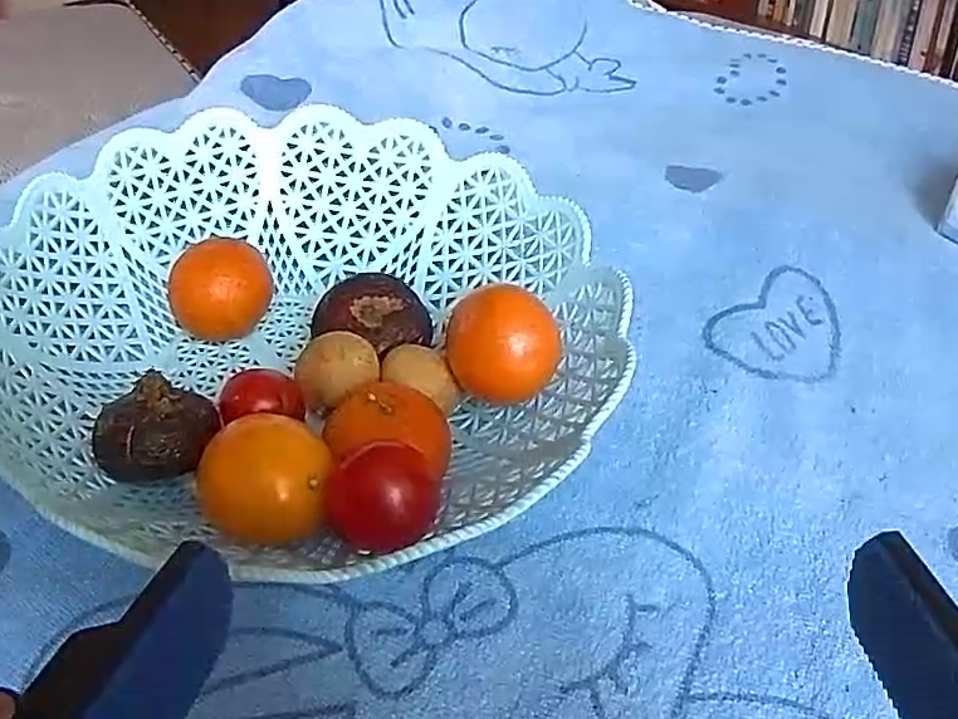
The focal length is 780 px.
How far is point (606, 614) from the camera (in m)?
0.206
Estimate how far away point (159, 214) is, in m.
0.278
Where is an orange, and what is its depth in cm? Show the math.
Location: (501, 342)
Edge pixels: (502, 284), (502, 404)
Span in the image = 404 − 284 = 120 px
True span ≈ 3.7 cm
Distance = focal length × true span / span in the image = 780 × 3.7 / 120 = 24.1 cm
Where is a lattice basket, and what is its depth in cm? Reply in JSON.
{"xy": [68, 285], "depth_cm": 24.0}
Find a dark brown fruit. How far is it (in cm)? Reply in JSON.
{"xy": [152, 434], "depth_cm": 19.6}
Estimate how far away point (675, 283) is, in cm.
33.6
